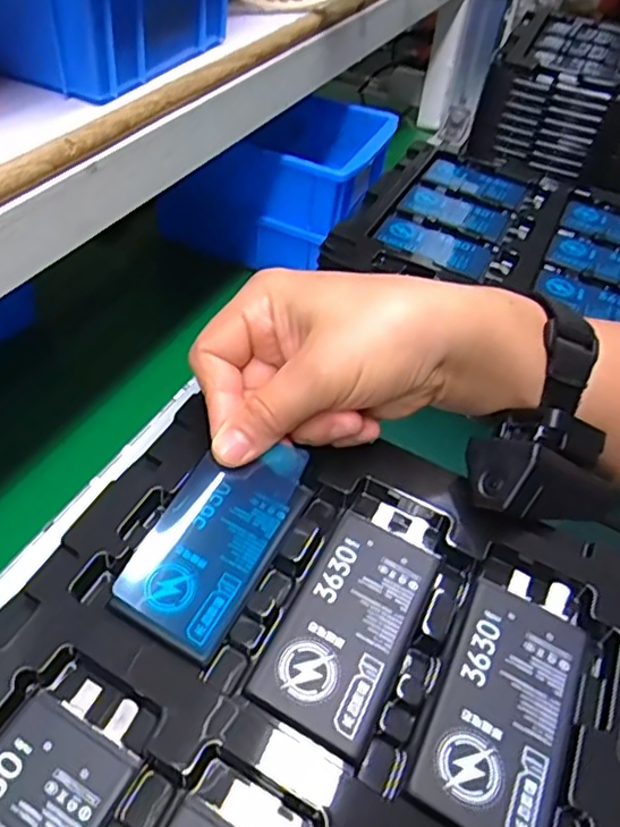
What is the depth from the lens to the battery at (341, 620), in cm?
24.6
